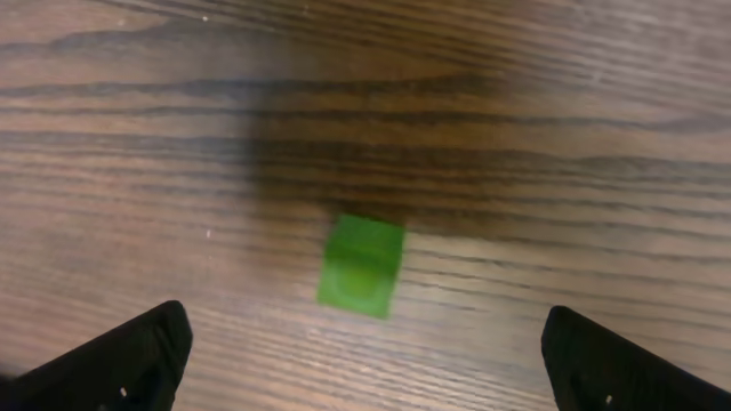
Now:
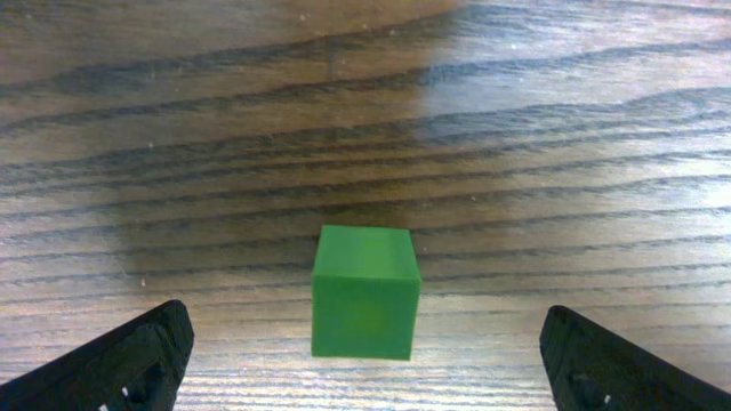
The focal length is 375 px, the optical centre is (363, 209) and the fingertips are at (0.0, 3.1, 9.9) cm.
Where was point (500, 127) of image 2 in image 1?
[484, 163]
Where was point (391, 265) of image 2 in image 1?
[382, 256]
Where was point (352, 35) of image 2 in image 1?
[383, 83]
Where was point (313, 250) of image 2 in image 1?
[330, 230]
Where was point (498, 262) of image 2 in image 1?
[478, 266]
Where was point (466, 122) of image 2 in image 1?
[458, 156]
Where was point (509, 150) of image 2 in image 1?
[489, 181]
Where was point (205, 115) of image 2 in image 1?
[272, 122]
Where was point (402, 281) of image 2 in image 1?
[387, 270]
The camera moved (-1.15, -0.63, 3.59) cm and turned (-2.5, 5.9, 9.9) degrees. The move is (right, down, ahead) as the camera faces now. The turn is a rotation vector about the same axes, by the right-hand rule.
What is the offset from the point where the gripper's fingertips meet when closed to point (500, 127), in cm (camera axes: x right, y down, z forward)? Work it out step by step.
Match in image 1: (484, 163)
Lens distortion: small
Corrected for the turn = (484, 163) rotated by (2.5, -5.9, -9.9) degrees = (433, 131)
Disparity in x = 433 - 500 = -67 px
Pixels from centre = 433 - 363 = 70 px
Depth = (focal length × move right - pixels from centre × move ahead) / disparity = (375 × (-1.15) - 70 × 3.59) / (-67) = (-431.25 - 251.3) / (-67) = -682.55 / (-67) = 10.2 cm
Right of the camera = (x - centre x) × depth / focal length = (500 - 363) × 10.2 / 375 = 3.7 cm
Down from the camera = (y - centre y) × depth / focal length = (127 - 209) × 10.2 / 375 = -2.2 cm
From the fingertips = (right, down, depth) - fingertips = (3.7, -2.2, 10.2) - (0.0, 3.1, 9.9) = (3.7, -5.3, 0.3) cm
Would the fingertips close on that exact spot? no
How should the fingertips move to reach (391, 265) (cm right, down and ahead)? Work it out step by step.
Match in image 1: (382, 256)
Lens distortion: small
Corrected for the turn = (382, 256) rotated by (2.5, -5.9, -9.9) degrees = (350, 239)
Disparity in x = 350 - 391 = -41 px
Pixels from centre = 350 - 363 = -13 px
Depth = (focal length × move right - pixels from centre × move ahead) / disparity = (375 × (-1.15) - (-13) × 3.59) / (-41) = (-431.25 - (-46.67)) / (-41) = -384.58 / (-41) = 9.4 cm
Right of the camera = (x - centre x) × depth / focal length = (391 - 363) × 9.4 / 375 = 0.7 cm
Down from the camera = (y - centre y) × depth / focal length = (265 - 209) × 9.4 / 375 = 1.4 cm
From the fingertips = (right, down, depth) - fingertips = (0.7, 1.4, 9.4) - (0.0, 3.1, 9.9) = (0.7, -1.7, -0.5) cm
Would the fingertips close on that exact spot? maybe
